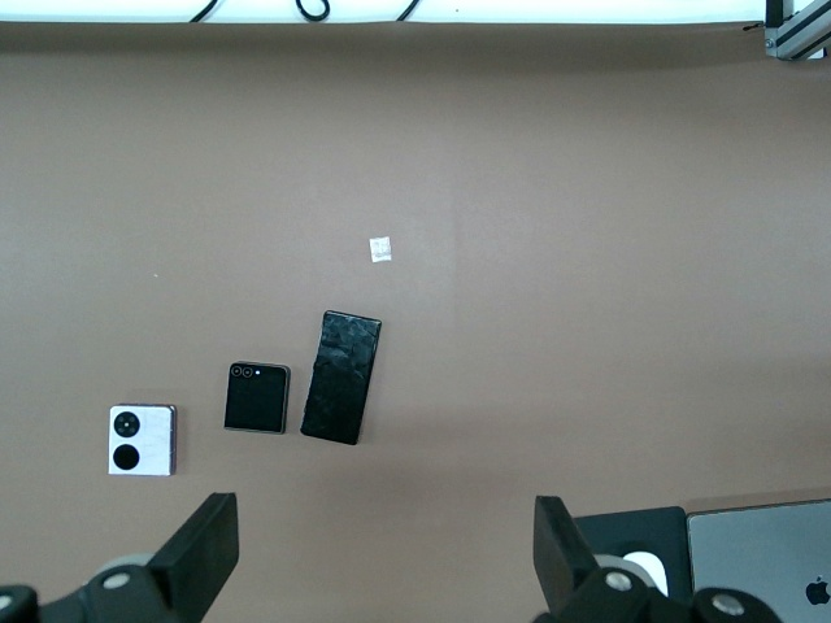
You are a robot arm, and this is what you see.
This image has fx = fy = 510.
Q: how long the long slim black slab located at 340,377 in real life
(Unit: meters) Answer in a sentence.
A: From one end to the other, the long slim black slab located at 340,377 is roughly 0.156 meters.
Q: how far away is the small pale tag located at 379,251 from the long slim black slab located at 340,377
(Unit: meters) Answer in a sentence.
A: The long slim black slab located at 340,377 and the small pale tag located at 379,251 are 0.163 meters apart.
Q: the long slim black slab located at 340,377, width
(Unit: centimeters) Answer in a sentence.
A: The real width of the long slim black slab located at 340,377 is roughly 7.1 centimeters.
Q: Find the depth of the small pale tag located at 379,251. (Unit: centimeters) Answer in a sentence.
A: Seen from the camera, the small pale tag located at 379,251 lies at a depth of 62.8 centimeters.
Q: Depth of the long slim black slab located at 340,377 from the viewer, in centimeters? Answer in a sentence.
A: The long slim black slab located at 340,377 is at a depth of 62.2 centimeters.
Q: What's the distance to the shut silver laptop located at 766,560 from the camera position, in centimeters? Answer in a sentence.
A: The shut silver laptop located at 766,560 lies at roughly 63.5 centimeters from the camera.
